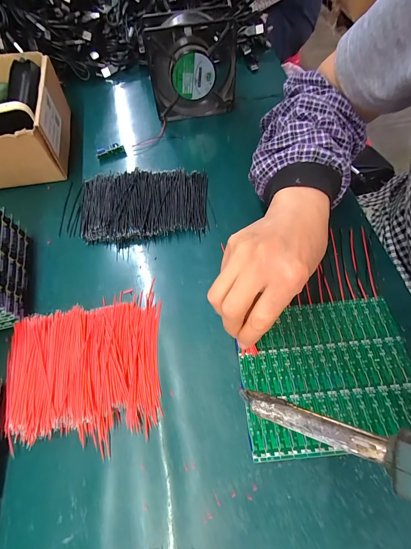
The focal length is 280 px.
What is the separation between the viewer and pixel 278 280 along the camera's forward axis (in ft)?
0.669

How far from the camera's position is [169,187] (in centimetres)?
36.4

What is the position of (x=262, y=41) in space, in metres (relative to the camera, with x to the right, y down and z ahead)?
(0.103, -0.424, 0.507)

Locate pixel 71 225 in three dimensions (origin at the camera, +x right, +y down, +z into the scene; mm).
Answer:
(-174, -63, 362)

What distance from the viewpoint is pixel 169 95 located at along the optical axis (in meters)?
0.423

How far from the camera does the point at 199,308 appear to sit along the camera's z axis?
0.975ft

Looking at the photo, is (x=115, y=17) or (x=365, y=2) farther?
(x=365, y=2)

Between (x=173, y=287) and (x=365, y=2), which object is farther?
(x=365, y=2)

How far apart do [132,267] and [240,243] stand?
0.498 ft

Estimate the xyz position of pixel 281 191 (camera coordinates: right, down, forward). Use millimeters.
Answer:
(70, -77, 260)

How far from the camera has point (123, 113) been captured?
25.87 inches

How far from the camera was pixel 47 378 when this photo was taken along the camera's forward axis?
252mm

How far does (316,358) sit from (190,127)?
1.285ft

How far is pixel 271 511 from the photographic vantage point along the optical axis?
217 millimetres

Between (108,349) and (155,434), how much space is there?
0.087 metres

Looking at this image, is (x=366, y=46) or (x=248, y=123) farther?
(x=248, y=123)

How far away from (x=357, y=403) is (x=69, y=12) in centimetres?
65.5

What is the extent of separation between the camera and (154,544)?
0.212m

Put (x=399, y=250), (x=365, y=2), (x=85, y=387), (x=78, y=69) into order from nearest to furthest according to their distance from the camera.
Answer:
(x=85, y=387) → (x=399, y=250) → (x=78, y=69) → (x=365, y=2)

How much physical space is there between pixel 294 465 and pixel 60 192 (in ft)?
1.365

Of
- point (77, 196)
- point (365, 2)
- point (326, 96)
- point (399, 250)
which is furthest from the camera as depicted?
point (365, 2)

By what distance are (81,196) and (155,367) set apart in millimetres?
253

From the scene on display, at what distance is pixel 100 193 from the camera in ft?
1.199
